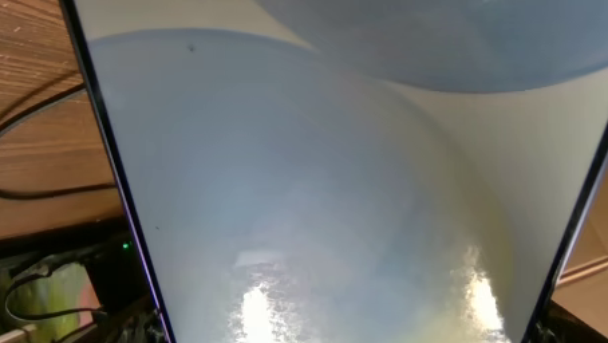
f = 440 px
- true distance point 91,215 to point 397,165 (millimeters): 508
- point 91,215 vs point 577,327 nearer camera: point 577,327
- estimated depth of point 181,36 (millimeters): 62
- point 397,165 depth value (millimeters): 68
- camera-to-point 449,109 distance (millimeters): 62
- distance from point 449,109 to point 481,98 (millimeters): 5
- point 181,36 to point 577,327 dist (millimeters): 80
